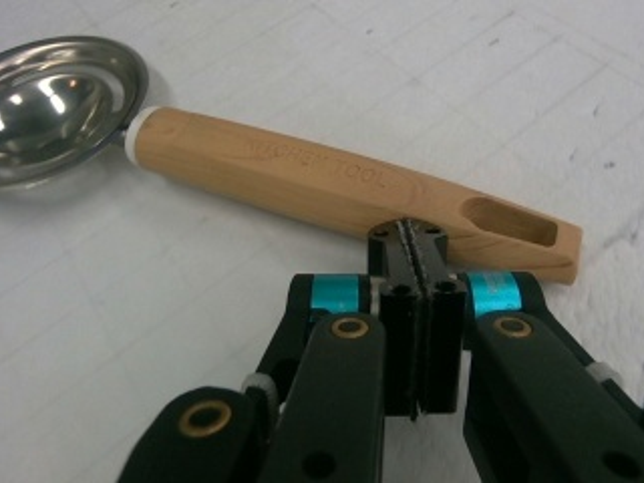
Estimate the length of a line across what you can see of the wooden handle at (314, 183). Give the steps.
Physical size ≈ 12.3 cm
Endpoints: (127, 133), (578, 255)
Size in the image = √((578 − 127)² + (255 − 133)²) = 467 px
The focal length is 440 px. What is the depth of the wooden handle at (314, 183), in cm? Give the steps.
Distance = focal length × physical size ÷ size in the image = 440 × 12.3 ÷ 467 = 11.6 cm
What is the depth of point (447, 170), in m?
0.127
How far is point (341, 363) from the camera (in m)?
0.061
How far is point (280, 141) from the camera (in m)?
0.118
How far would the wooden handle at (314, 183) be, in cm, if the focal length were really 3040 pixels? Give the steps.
Distance = focal length × physical size ÷ size in the image = 3040 × 12.3 ÷ 467 = 80.1 cm
